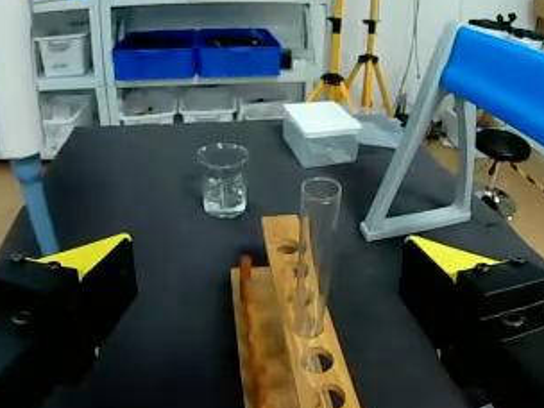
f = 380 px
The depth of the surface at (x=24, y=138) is 0.14 metres.
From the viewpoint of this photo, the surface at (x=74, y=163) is 0.60 metres away.
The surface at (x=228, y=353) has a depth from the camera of 0.33 metres.
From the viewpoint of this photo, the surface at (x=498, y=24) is 1.87 metres away.
